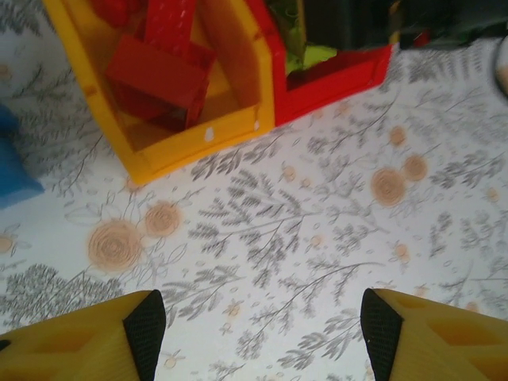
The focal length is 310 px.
(1) What's the z-distance of the red lego seen at column 170, row 17 from the camera?
Solution: Roughly 8.7 inches.
(2) how much do i slide the jaws over and up or down so they're lined up on the red lego seen at column 170, row 17
Solution: Left 2.6 inches and up 3.5 inches.
